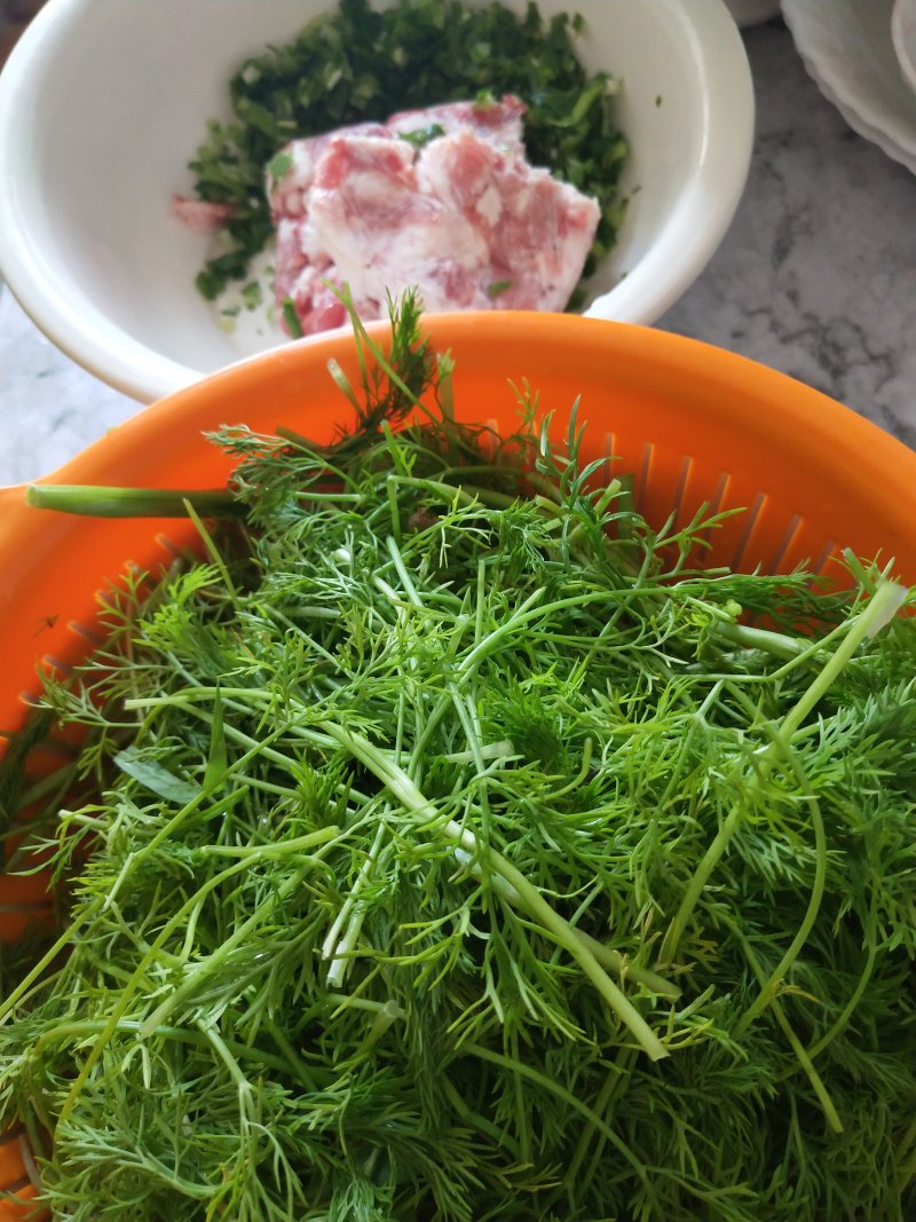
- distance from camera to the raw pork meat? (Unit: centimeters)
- 49.8 cm
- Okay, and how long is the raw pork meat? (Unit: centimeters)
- 12.0 cm
